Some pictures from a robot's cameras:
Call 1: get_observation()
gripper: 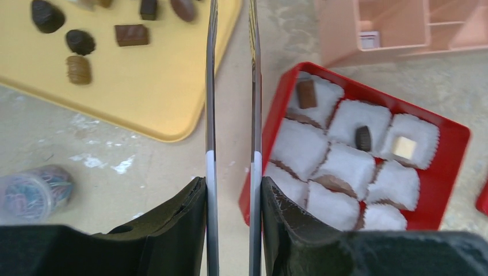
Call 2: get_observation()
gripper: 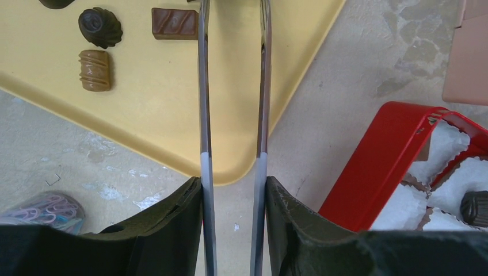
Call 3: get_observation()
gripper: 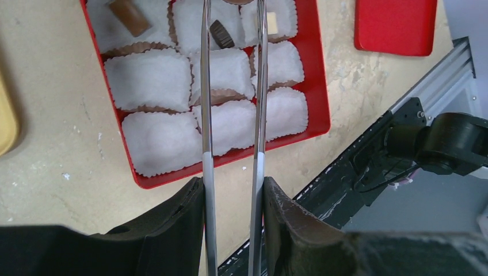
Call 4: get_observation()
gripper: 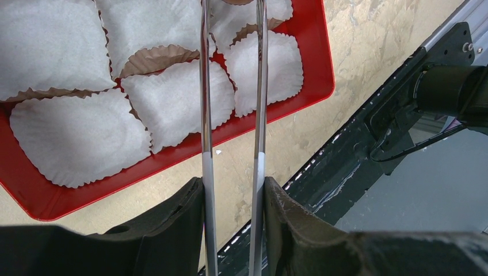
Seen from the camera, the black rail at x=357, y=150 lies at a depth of 33.5cm.
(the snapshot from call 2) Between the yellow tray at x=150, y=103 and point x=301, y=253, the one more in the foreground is point x=301, y=253.
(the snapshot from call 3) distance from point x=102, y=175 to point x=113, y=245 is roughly 27.9cm
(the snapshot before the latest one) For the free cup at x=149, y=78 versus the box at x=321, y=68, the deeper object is the box.
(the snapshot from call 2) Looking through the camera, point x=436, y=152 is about 22.6cm away.
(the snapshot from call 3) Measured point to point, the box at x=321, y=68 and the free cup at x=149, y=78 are 21.0cm apart.
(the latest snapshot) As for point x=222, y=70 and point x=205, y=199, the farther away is point x=222, y=70.
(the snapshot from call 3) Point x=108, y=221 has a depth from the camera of 29.0cm.
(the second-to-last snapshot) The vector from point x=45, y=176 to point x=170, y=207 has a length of 24.8cm.
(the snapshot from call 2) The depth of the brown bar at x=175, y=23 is 18.2cm.
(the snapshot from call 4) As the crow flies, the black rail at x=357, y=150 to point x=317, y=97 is 14.8cm.
